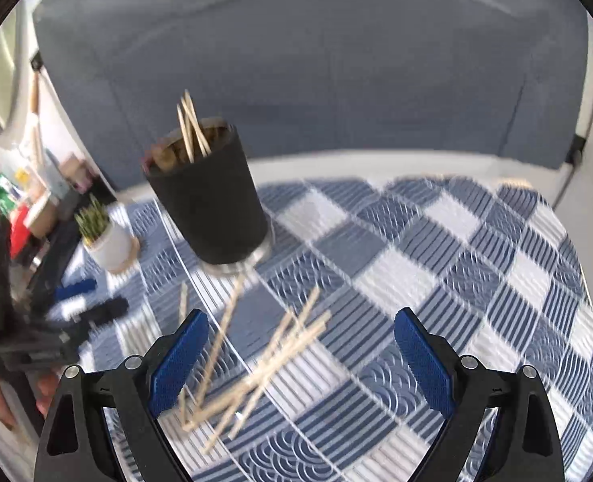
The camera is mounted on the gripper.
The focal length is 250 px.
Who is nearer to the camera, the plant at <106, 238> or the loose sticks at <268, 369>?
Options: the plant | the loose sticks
the loose sticks
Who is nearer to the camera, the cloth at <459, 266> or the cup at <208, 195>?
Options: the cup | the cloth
the cup
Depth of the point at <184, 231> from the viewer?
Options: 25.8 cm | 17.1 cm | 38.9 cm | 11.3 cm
25.8 cm
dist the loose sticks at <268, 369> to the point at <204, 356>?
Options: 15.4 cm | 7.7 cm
7.7 cm
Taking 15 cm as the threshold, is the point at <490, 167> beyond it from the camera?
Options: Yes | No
Yes
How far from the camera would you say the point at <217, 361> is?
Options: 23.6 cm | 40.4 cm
23.6 cm
